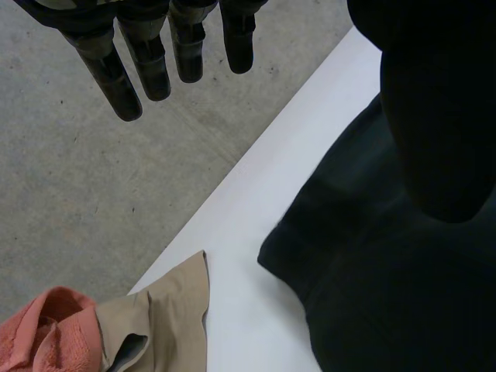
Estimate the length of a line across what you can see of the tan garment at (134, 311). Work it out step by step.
Physical span ≈ 11.0 cm
Opposite edges: (96, 311), (205, 311)
Span in the image = 205 - 96 = 109 px
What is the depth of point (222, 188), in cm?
60.9
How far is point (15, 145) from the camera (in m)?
0.52
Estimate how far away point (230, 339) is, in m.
0.26
